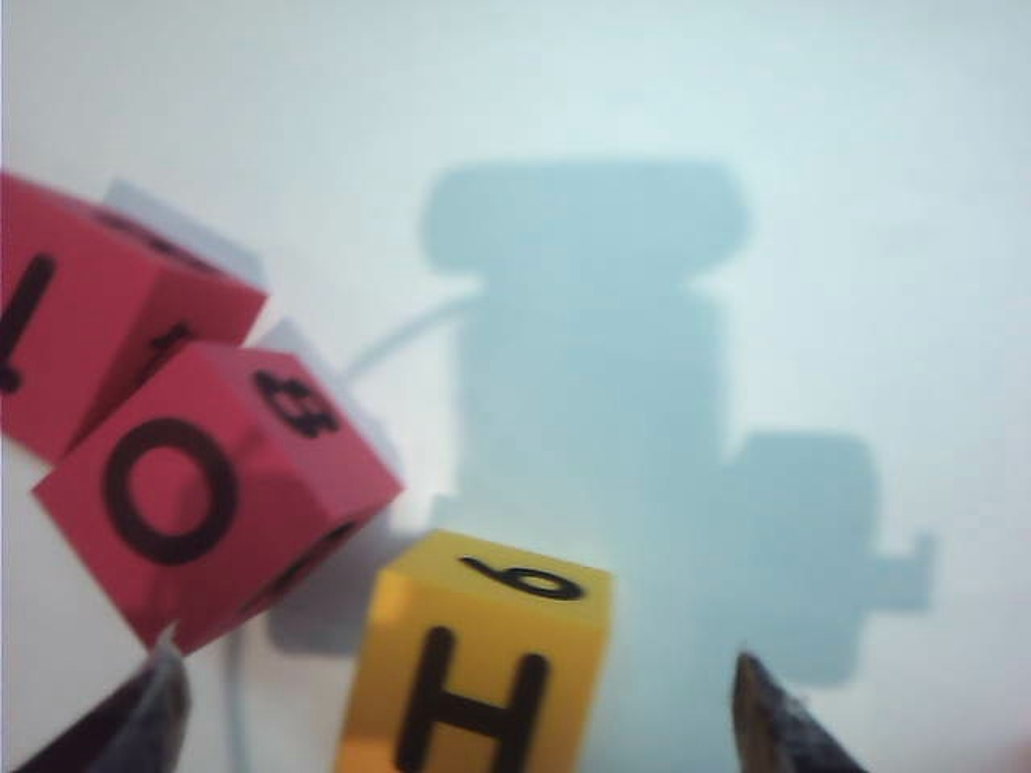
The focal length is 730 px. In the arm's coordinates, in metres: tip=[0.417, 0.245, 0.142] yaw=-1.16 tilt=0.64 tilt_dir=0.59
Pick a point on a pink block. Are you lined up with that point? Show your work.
Pink block: at (105, 297)
Where the gripper would land, going straight down: (522, 580)
Error right in the picture ≈ -0.089 m
Error up in the picture ≈ 0.058 m
Picture right, in the arm's axes = (cos(yaw), sin(yaw)) = (cos(-1.16), sin(-1.16)) = (0.399, -0.917)
Picture up, in the arm's axes = (-sin(yaw), cos(yaw)) = (0.917, 0.399)
Move = error right · picture right + error up · picture up = -0.089 · (0.399, -0.917) + 0.058 · (0.917, 0.399) = (0.018, 0.105) m
Goal = tip + move = (0.417, 0.245) + (0.018, 0.105) = (0.435, 0.350) m
Distance to move = √(0.018² + 0.105²) = 0.107 m
Lined up (within 0.02 m)? 0.107 ≥ 0.02, so no
